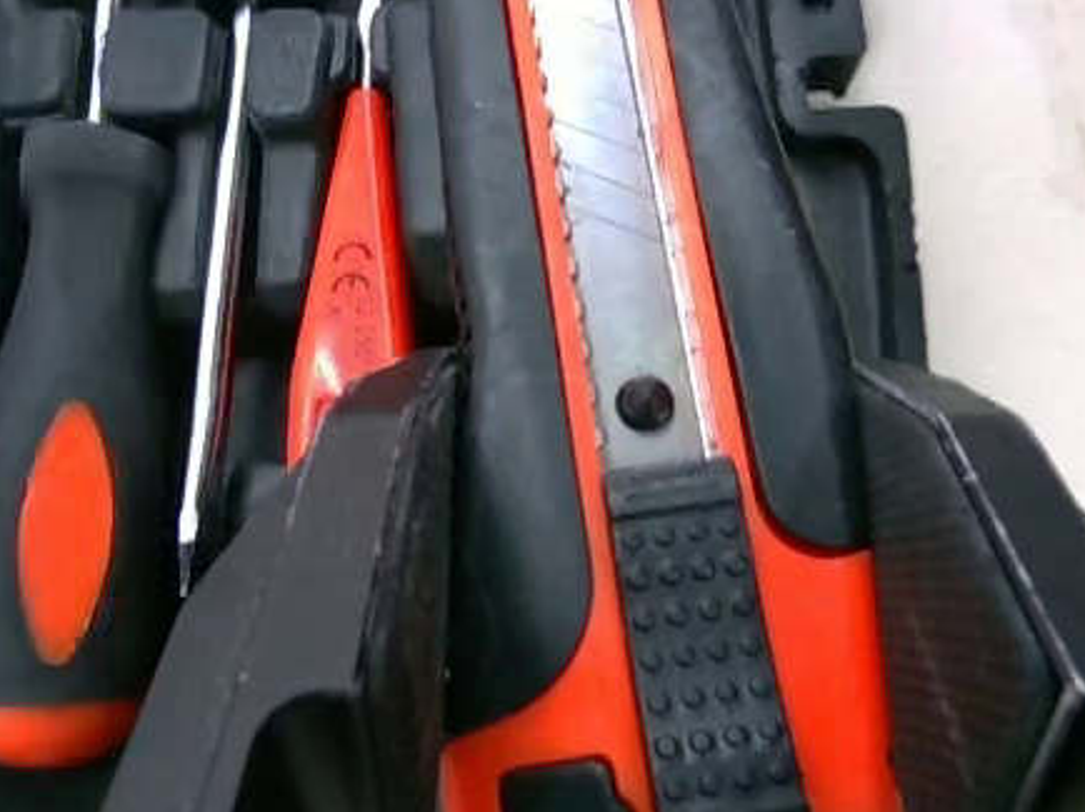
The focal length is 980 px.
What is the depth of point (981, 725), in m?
0.065
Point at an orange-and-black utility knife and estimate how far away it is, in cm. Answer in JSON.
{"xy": [676, 803], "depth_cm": 7.7}
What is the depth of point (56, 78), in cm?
15.8
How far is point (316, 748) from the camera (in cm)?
5.8
